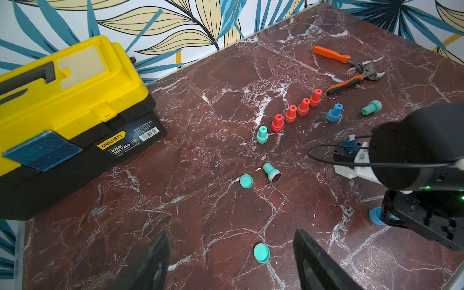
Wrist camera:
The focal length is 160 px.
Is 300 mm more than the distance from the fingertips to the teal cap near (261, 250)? Yep.
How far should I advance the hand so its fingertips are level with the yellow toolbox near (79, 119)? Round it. 7 in.
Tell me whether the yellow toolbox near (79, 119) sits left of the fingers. Yep.
